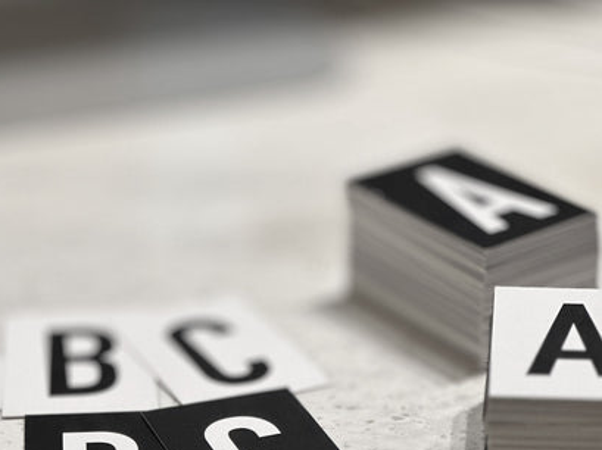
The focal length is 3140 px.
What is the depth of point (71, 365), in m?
1.169
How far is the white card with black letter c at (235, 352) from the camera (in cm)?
118.3
